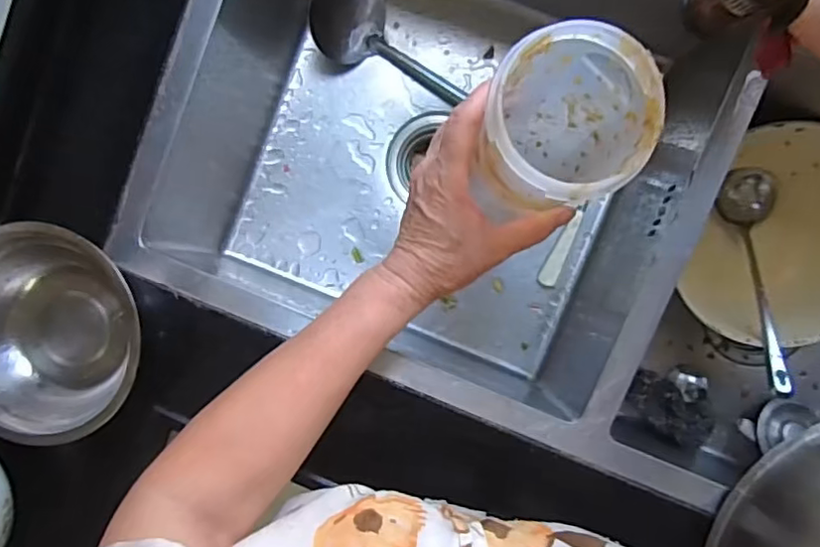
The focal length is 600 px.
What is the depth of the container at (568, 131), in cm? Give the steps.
Endpoints: (576, 19), (576, 210)
Physical span ≈ 12.1 cm
Span in the image = 210 − 19 = 191 px
Depth = focal length × physical span ÷ span in the image = 600 × 12.1 ÷ 191 = 38.0 cm
